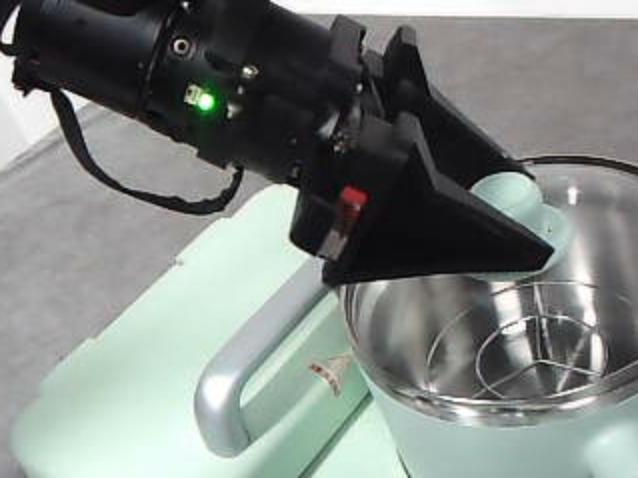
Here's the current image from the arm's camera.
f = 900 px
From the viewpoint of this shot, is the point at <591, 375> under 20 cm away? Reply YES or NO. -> NO
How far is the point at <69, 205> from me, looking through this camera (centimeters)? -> 86.8 cm, roughly.
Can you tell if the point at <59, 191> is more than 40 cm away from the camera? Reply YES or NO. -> YES
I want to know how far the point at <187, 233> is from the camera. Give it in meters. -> 0.763 m from the camera.
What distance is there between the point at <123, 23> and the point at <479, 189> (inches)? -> It's about 6.1 in.
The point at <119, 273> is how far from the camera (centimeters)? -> About 74.8 cm.
